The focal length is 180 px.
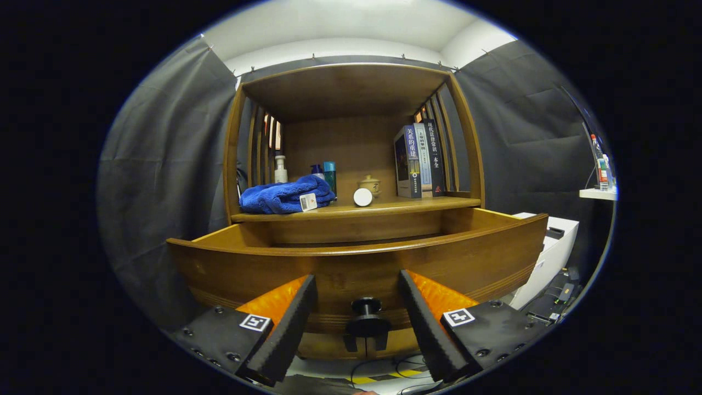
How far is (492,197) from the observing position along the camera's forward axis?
1.14 m

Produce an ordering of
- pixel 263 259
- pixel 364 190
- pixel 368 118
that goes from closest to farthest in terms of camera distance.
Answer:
pixel 263 259 → pixel 364 190 → pixel 368 118

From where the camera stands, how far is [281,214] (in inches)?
12.90

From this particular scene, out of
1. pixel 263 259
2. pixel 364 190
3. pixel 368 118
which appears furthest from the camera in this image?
pixel 368 118

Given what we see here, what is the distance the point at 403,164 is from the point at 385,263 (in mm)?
475

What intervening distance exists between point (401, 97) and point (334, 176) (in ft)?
1.32

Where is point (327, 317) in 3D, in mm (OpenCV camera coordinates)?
(-30, 139, 154)

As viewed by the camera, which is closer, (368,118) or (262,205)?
(262,205)

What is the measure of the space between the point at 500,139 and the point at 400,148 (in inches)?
51.11

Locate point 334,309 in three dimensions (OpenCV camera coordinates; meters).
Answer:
(-0.021, 0.123, 0.153)

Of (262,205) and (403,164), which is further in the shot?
(403,164)

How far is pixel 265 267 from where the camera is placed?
5.87 inches

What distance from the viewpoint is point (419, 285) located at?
0.395 ft

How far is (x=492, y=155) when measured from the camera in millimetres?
1102

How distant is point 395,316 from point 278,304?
0.13 m

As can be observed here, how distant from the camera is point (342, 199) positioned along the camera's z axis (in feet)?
2.09

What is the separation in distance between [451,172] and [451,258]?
41.3 centimetres

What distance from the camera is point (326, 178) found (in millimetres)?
599

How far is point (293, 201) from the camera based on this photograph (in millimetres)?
343

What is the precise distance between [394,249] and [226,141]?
42.9 cm

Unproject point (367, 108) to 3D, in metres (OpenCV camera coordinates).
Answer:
(0.047, -0.424, 0.600)

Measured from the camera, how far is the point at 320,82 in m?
0.39

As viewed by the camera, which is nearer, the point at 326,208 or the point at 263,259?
the point at 263,259
